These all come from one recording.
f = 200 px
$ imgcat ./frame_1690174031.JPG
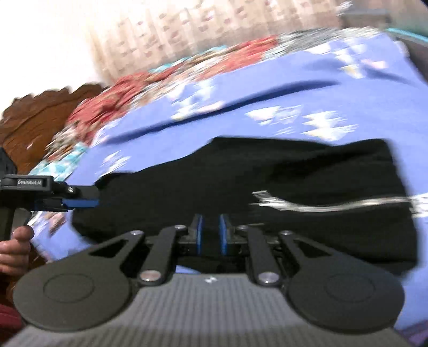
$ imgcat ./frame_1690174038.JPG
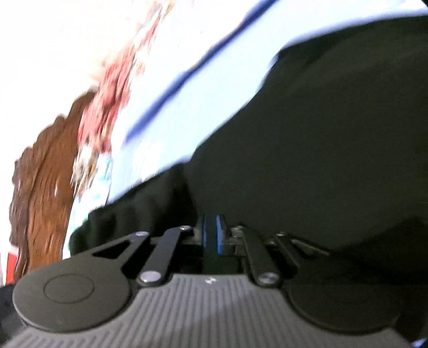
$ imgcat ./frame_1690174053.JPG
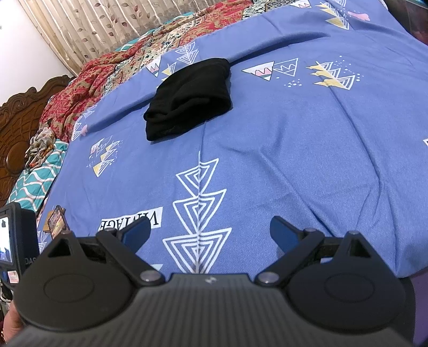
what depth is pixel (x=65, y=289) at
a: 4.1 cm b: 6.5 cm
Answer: a
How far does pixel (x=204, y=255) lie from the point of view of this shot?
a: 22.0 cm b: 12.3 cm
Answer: a
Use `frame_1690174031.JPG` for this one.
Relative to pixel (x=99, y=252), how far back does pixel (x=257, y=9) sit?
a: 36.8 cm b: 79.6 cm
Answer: b
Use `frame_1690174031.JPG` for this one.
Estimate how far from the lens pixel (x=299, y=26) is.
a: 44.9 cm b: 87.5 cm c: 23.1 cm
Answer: b
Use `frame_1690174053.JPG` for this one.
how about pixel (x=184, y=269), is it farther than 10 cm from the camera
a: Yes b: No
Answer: a
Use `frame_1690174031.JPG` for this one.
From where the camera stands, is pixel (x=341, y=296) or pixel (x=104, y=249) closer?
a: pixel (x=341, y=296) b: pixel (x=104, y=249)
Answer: a
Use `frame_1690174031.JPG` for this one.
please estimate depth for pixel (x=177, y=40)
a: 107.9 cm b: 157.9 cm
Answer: a
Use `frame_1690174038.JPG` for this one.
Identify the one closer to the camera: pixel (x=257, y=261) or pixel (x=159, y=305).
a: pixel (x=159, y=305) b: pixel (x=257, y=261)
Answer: a
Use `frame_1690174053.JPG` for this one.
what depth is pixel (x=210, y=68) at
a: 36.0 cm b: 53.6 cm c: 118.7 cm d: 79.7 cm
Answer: a
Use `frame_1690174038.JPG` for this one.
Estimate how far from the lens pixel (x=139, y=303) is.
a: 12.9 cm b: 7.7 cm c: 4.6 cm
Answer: c
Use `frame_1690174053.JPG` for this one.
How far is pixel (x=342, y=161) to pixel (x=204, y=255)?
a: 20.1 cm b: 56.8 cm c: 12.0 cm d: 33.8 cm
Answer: a
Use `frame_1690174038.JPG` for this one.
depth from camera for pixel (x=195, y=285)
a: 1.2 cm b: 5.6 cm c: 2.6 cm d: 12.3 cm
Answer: b
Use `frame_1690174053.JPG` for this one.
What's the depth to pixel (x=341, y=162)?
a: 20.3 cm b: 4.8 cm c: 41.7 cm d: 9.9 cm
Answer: a
